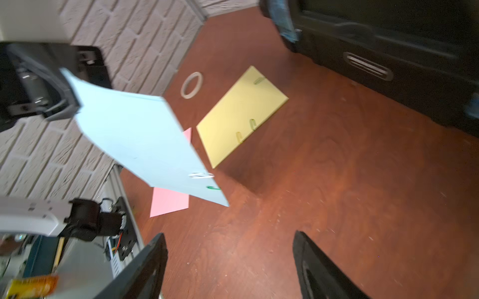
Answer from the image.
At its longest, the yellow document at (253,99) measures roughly 20.3 centimetres.
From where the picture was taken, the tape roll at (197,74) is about 54.2 centimetres away.
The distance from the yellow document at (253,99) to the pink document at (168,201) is 31.4 centimetres.
